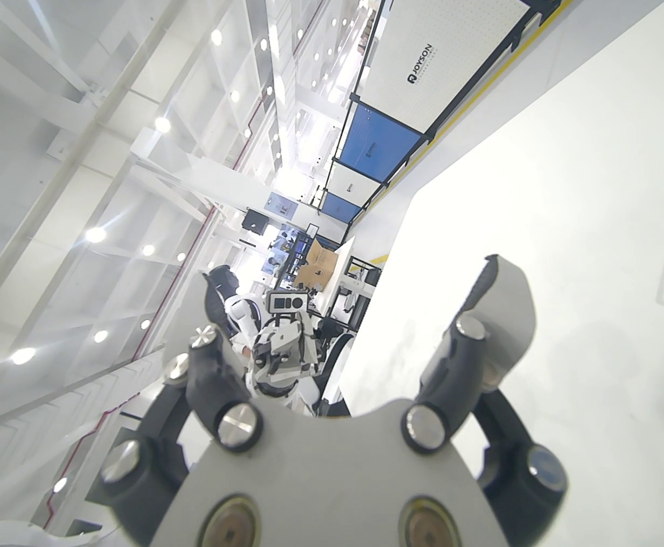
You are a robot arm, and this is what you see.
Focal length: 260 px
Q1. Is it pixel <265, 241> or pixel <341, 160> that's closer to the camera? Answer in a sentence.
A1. Pixel <341, 160> is nearer.

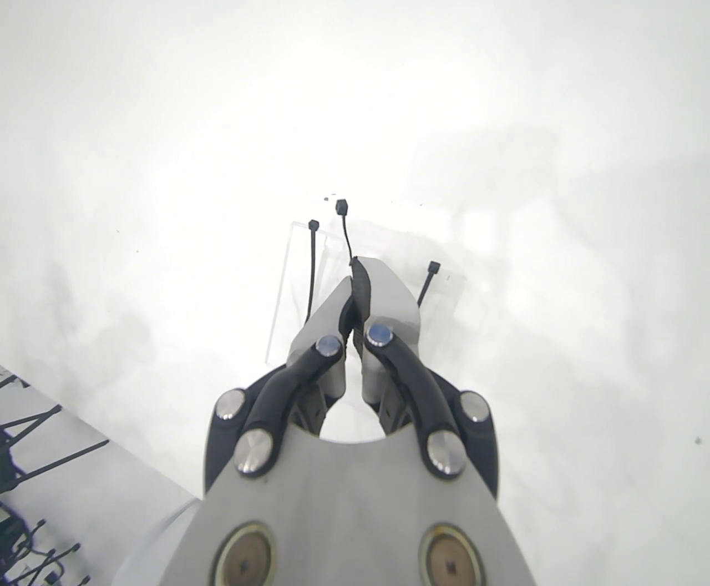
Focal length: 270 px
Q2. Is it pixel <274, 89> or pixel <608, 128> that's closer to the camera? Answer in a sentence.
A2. Pixel <608, 128> is nearer.

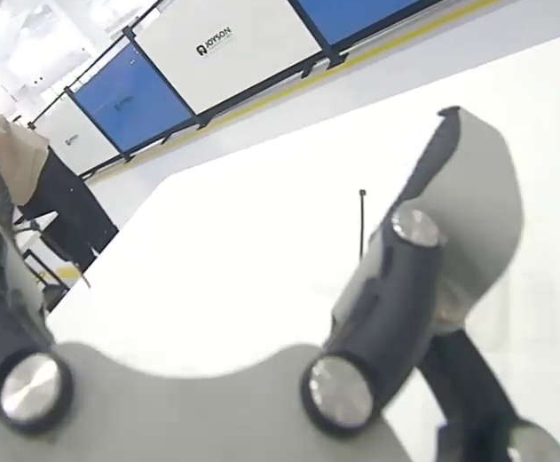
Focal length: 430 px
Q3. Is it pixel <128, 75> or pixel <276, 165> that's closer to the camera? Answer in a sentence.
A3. Pixel <276, 165> is nearer.

